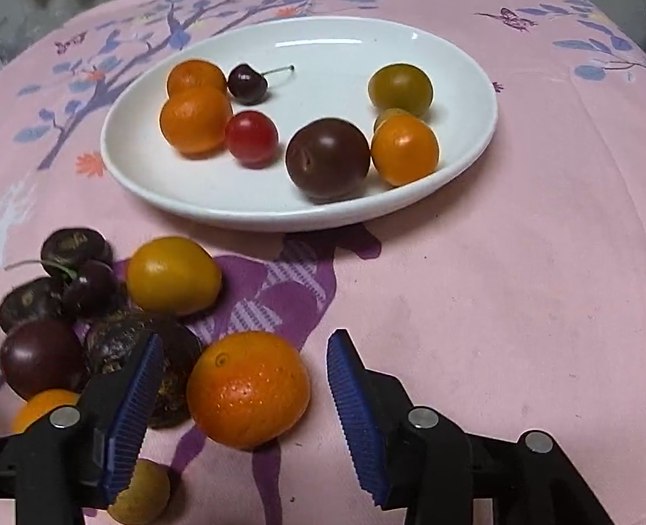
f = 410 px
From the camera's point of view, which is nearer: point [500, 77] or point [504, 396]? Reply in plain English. The closer one is point [504, 396].
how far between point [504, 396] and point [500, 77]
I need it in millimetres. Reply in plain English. About 249 mm, straight-line.
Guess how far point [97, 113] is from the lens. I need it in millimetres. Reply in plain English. It's roughly 303 mm from the lens.
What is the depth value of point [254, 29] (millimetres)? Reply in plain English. Roughly 316 mm.
